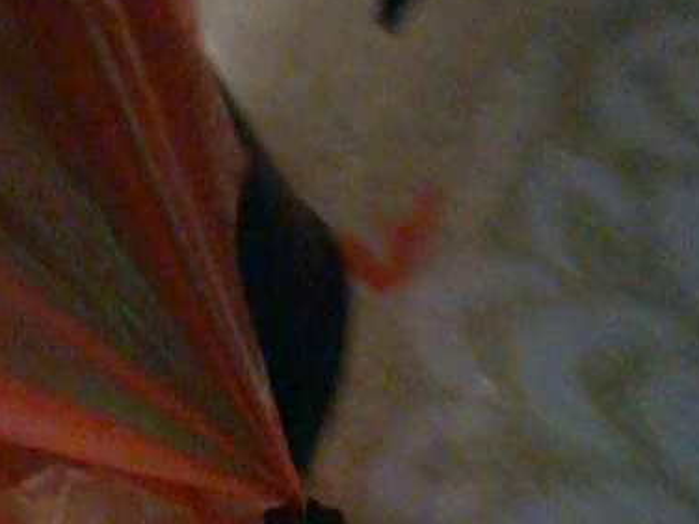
1. is the camera less than 19 centimetres away from the trash bin located at (290, 307)
True or false?
False.
2. the camera and the point at (685, 366) less than 11 centimetres apart? True or false?
False.
3. Find the distance between the point at (668, 359) and the camera. Tell me briefly.
The depth is 23.0 centimetres.
4. what is distance between the point at (309, 162) and the trash bin located at (290, 307)
Tell me briefly.
roughly 13.7 centimetres
5. How much is the distance from the point at (333, 233) to the point at (685, 366)? Tell me briefly.
About 19.1 centimetres, straight-line.
6. How far is it from the point at (668, 359) over to the point at (331, 19)? Tell me briefly.
Close to 34.5 centimetres.
